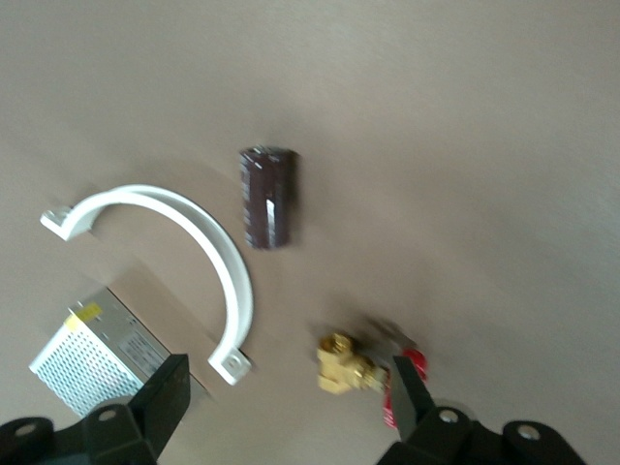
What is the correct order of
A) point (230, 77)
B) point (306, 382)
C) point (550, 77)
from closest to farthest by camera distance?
point (550, 77) → point (230, 77) → point (306, 382)

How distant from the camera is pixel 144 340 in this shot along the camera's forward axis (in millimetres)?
325

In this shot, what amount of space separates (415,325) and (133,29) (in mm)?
271

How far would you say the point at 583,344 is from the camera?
0.23m

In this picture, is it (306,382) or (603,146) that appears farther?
(306,382)

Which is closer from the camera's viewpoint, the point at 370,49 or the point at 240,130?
the point at 370,49

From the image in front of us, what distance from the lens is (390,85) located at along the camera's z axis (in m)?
0.21

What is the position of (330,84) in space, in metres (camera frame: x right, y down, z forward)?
(0.010, -0.089, 0.220)

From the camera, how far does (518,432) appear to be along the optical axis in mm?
98

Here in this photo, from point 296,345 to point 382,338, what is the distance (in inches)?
2.65

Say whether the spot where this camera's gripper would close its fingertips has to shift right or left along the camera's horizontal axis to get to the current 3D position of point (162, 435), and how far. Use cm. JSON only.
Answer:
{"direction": "left", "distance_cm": 4.1}

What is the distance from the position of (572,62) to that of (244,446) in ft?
1.25

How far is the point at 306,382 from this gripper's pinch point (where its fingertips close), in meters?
0.15

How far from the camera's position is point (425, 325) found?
25.5 centimetres

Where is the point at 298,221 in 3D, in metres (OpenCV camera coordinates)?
(-0.010, -0.010, 0.256)

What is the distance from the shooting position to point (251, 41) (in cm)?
22.4

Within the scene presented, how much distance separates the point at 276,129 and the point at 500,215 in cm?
14.5

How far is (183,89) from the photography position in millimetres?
246

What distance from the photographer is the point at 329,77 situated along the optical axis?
0.718 feet

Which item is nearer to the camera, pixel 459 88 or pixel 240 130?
pixel 459 88

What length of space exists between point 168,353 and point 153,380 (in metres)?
0.23

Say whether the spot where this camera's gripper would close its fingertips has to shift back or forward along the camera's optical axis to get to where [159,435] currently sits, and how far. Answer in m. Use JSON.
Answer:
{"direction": "back", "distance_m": 0.039}

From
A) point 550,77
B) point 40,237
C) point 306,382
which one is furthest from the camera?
point 40,237

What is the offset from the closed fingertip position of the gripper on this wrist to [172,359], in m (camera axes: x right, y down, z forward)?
(-0.044, -0.015, -0.020)

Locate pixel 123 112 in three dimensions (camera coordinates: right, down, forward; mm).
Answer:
(-134, -88, 264)

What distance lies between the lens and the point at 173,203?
0.26 metres

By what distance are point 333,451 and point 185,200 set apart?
24.3cm
